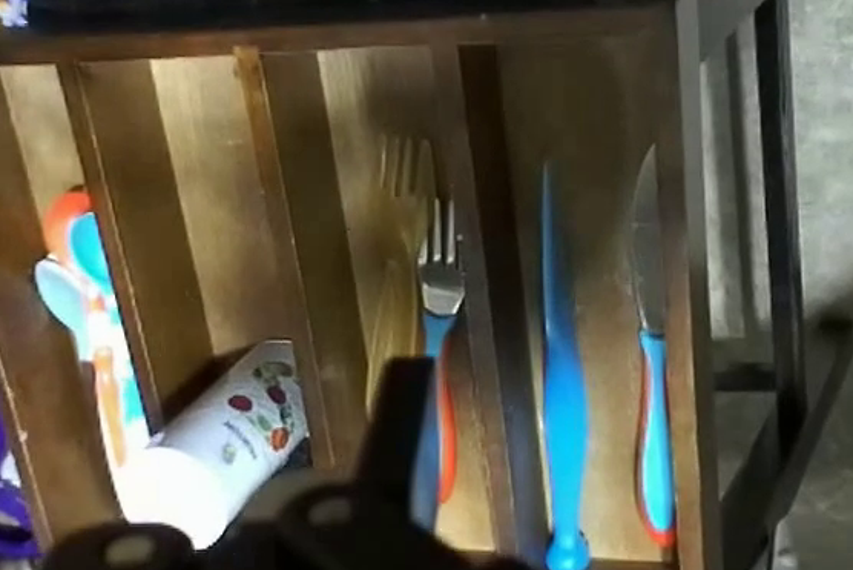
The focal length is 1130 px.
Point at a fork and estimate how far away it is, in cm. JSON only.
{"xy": [442, 286], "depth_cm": 41.5}
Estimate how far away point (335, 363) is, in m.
0.43
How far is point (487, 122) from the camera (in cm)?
37.7
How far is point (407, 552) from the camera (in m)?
0.11
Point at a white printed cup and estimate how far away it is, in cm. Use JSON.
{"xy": [210, 458], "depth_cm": 40.2}
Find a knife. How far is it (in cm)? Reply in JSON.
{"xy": [646, 232], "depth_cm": 39.6}
